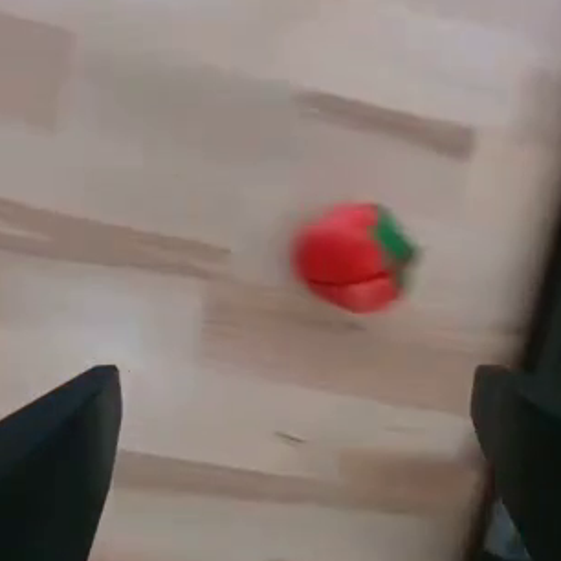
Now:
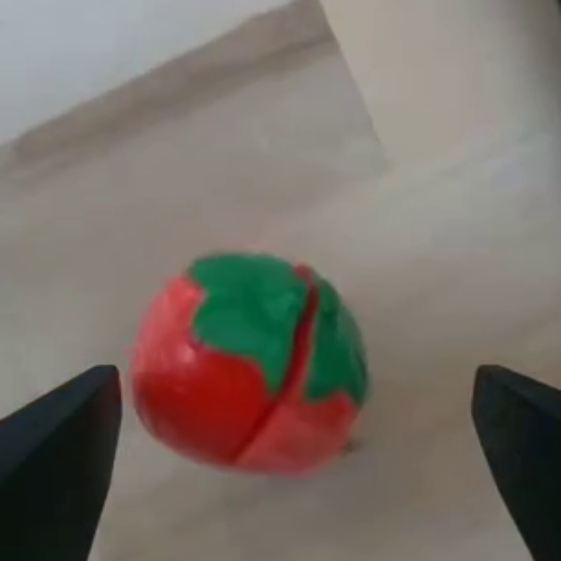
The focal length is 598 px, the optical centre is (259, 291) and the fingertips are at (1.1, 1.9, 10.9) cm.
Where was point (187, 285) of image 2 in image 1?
[372, 211]
